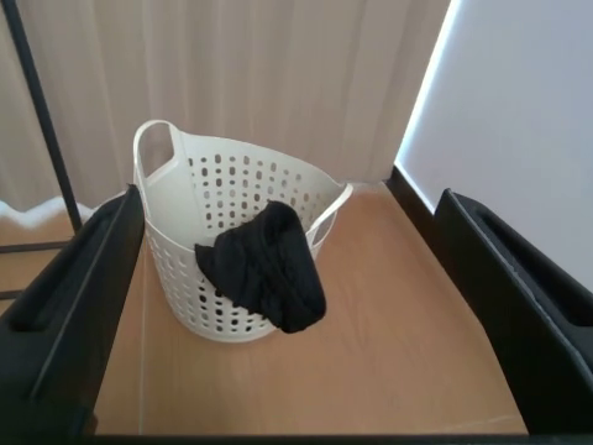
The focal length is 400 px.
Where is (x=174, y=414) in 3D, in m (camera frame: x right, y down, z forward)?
(-0.243, 0.385, 0.791)

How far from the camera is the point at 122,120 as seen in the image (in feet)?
3.599

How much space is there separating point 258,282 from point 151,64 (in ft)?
2.175

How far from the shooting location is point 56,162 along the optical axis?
0.793 meters

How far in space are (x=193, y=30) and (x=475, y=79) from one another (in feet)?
2.355

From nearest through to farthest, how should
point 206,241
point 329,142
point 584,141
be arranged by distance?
point 584,141
point 206,241
point 329,142

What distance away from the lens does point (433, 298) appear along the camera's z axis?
1129mm

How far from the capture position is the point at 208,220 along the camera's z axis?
1080 mm

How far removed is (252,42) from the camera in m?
1.034

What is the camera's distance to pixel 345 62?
1.149m

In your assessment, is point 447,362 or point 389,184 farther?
point 389,184

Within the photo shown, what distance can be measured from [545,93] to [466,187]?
0.306 metres

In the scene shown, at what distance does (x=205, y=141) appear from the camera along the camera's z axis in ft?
3.132

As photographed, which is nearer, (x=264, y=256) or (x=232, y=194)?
(x=264, y=256)

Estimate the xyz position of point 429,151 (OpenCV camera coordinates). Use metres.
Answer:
(0.401, -0.215, 1.271)

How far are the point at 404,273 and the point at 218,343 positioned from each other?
0.568m

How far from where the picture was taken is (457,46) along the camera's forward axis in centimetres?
112.0

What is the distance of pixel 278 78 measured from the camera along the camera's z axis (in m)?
1.124

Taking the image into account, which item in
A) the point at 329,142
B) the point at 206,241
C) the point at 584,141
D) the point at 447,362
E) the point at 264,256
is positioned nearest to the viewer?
the point at 264,256

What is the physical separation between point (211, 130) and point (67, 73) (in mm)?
396

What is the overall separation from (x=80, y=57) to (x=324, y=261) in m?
0.828

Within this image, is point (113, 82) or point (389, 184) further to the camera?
point (389, 184)

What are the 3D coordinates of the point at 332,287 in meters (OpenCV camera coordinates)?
(0.097, 0.175, 1.107)
